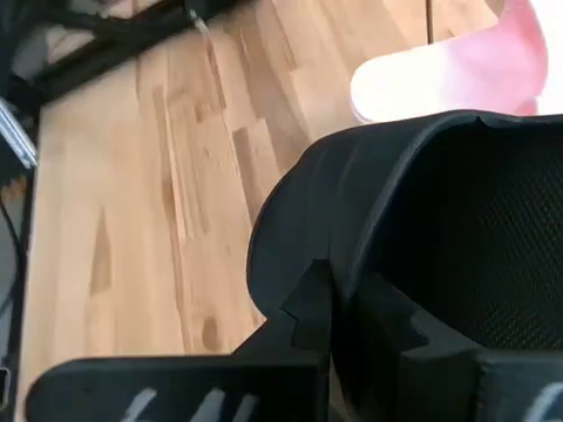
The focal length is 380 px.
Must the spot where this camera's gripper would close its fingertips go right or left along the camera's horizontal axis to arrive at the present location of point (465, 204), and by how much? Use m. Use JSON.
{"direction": "right", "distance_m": 0.047}

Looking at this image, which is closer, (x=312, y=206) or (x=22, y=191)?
(x=312, y=206)

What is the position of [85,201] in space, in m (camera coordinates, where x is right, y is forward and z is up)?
(-0.259, 0.515, 0.013)

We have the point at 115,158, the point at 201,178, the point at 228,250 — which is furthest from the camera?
the point at 115,158

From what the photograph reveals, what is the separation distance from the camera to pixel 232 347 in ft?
1.161

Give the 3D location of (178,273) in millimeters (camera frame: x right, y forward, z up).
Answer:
(-108, 410, -67)

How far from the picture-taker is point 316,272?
9.5 centimetres

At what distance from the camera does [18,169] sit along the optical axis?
0.603 m

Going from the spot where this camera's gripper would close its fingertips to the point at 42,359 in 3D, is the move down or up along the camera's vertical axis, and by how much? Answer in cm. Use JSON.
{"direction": "down", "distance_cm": 14.8}

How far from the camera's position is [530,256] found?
119mm

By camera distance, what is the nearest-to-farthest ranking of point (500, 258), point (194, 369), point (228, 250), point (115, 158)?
point (194, 369)
point (500, 258)
point (228, 250)
point (115, 158)

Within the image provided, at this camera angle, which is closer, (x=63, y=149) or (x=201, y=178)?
(x=201, y=178)

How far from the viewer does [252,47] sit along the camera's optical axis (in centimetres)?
49.9

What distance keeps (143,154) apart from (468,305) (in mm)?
462

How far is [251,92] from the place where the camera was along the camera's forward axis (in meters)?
0.470

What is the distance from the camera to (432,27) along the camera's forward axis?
1.310 feet

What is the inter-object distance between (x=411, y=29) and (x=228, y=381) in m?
0.457

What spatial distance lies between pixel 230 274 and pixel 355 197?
0.297 metres

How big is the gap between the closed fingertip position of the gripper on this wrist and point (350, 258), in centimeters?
1.8

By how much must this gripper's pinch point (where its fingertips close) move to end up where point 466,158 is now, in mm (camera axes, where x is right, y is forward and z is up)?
(47, 19, 37)

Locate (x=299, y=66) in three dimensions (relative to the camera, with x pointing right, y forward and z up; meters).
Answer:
(0.023, 0.454, 0.174)

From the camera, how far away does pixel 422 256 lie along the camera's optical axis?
0.438 feet

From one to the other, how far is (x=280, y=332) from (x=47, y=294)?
50.5 centimetres

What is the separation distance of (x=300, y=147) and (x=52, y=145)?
41.2 cm

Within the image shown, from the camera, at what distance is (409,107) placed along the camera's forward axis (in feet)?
0.919

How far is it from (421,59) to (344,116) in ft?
0.387

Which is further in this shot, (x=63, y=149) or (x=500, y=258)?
(x=63, y=149)
